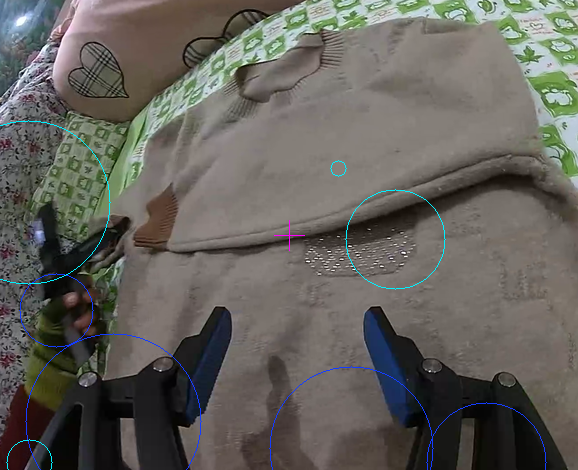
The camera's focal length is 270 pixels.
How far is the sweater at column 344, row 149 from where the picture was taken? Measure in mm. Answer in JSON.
{"result_mm": 202}
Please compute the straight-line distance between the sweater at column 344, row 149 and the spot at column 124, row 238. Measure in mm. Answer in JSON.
{"result_mm": 344}
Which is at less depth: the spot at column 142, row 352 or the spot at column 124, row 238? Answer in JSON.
{"result": "spot at column 142, row 352"}
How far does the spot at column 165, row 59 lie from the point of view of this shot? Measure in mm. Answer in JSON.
{"result_mm": 434}
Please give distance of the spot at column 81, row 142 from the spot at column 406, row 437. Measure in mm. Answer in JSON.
{"result_mm": 837}
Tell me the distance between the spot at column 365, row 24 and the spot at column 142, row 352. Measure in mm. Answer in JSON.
{"result_mm": 442}
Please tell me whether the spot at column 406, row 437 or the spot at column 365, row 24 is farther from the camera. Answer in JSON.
{"result": "spot at column 365, row 24"}
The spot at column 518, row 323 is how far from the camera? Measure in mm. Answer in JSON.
{"result_mm": 80}
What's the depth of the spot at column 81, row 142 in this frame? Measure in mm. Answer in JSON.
{"result_mm": 544}
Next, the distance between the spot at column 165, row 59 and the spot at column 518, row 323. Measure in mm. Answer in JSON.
{"result_mm": 640}
